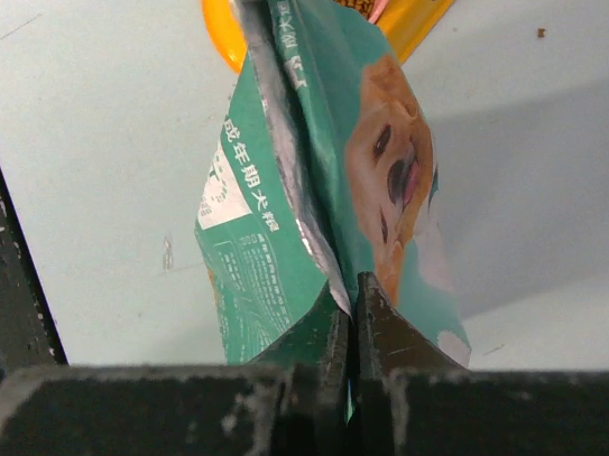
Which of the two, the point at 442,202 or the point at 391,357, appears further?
the point at 442,202

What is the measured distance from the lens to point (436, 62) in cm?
48.8

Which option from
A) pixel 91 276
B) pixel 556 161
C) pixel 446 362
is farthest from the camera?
pixel 556 161

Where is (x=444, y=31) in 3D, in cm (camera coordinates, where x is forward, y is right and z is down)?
(48.9, 14.7, -20.6)

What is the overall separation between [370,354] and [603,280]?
0.528m

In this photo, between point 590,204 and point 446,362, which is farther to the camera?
point 590,204

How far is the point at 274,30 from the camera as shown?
0.125 metres

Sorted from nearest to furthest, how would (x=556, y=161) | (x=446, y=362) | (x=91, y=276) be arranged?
(x=446, y=362)
(x=91, y=276)
(x=556, y=161)

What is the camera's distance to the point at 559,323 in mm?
497

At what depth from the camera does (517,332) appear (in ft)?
1.615

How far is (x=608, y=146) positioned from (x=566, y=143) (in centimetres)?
5.2

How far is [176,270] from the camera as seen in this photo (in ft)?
1.532

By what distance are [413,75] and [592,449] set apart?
497mm

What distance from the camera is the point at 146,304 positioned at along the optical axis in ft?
1.524

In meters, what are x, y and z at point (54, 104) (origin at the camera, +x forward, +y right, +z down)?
(0.460, -0.225, -0.112)

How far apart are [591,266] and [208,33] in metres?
0.468

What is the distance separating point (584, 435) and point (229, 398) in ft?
0.078

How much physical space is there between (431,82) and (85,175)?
13.63 inches

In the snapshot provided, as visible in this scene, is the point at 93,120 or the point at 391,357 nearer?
the point at 391,357

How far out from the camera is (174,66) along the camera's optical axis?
46.8 cm

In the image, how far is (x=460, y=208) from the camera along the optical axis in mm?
489

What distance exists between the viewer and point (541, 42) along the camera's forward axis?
0.498 meters

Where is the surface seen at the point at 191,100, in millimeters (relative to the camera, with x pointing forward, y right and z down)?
(469, -106, -121)
